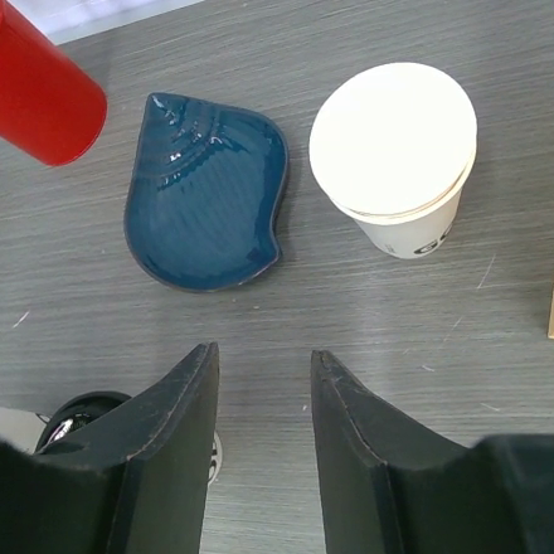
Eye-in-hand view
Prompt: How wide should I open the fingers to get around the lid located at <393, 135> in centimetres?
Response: 8.8 centimetres.

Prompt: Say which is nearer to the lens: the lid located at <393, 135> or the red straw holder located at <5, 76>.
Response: The lid.

